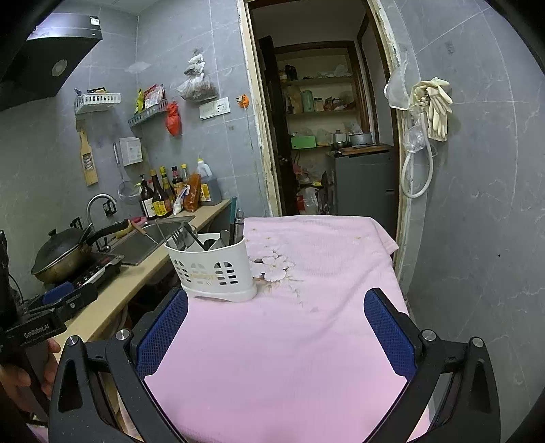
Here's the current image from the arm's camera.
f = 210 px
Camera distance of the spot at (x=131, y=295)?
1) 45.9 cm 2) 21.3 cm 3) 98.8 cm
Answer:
1
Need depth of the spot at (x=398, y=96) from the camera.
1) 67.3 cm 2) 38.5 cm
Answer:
1
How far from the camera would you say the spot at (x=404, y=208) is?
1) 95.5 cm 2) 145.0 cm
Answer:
1
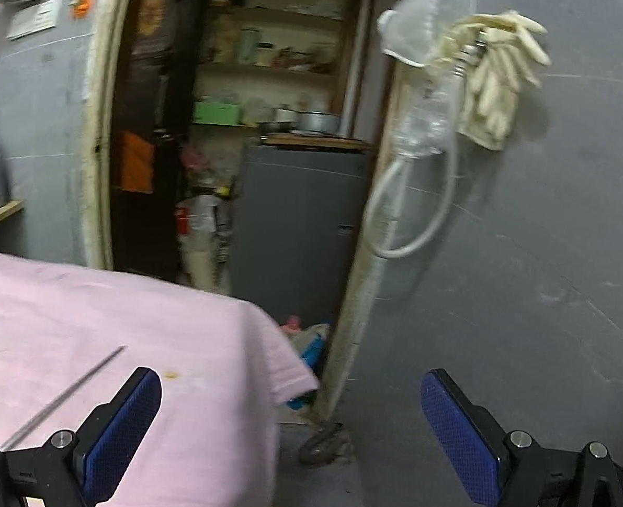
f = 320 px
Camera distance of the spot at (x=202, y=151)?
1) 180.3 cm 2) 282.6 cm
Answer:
1
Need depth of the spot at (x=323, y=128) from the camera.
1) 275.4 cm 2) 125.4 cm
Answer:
2
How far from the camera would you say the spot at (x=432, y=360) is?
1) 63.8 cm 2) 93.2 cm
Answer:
1
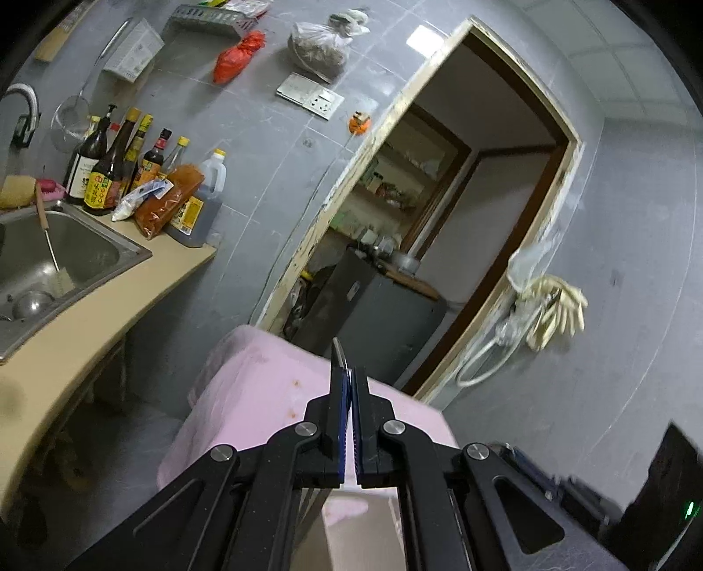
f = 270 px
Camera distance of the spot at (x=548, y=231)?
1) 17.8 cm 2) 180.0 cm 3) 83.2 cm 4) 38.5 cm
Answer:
3
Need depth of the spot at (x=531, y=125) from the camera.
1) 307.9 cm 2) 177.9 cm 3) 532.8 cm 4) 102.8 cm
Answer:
4
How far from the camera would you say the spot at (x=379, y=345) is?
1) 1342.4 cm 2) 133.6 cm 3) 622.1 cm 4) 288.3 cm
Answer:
2
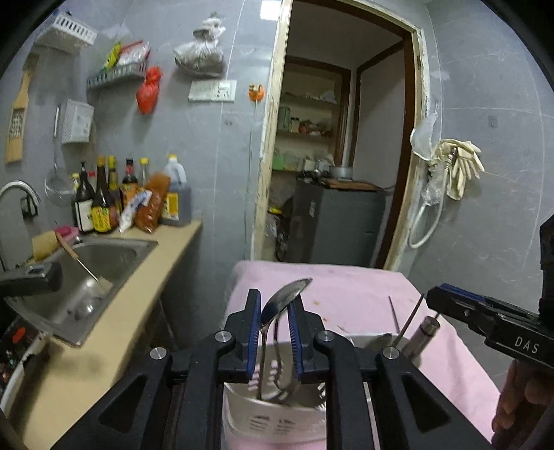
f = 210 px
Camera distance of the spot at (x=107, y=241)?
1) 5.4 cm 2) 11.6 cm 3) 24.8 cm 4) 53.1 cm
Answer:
4
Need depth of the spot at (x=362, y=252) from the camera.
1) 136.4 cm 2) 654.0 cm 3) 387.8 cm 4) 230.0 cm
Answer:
1
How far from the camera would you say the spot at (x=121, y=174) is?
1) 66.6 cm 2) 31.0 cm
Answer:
1
